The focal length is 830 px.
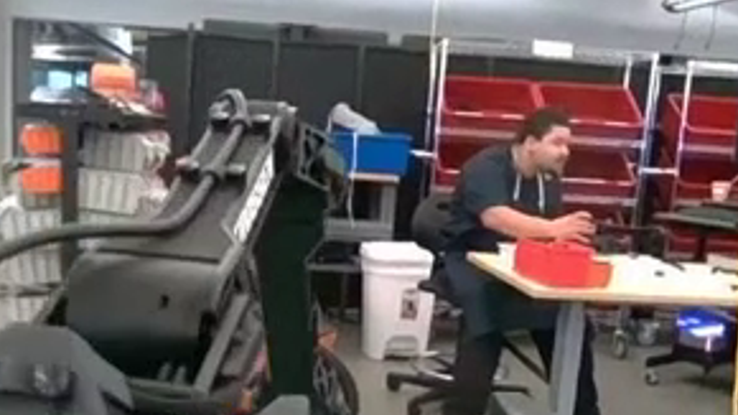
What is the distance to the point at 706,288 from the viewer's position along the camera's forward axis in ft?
8.317

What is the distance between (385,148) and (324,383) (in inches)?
123.61

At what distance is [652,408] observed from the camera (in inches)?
142.40

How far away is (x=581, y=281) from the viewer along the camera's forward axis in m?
2.434

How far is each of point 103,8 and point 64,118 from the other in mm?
2736

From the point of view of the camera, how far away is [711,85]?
4.475m

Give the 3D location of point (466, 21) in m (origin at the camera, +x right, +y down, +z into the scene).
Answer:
(0.558, -1.069, 4.988)

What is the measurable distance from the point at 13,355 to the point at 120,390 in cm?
3.2

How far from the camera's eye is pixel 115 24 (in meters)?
4.804

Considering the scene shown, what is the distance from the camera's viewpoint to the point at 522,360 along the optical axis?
3418 mm

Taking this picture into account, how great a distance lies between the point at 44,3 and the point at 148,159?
275.8cm

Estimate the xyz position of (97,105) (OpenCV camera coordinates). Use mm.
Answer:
(-773, -286, 2335)

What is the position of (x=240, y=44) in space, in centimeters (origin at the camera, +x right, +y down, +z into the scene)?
(-63.2, -78.1, 406.8)

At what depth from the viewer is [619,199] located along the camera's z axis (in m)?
3.972

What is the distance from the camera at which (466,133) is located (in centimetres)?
395.1

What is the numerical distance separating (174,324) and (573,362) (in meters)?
2.565

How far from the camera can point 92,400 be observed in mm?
221
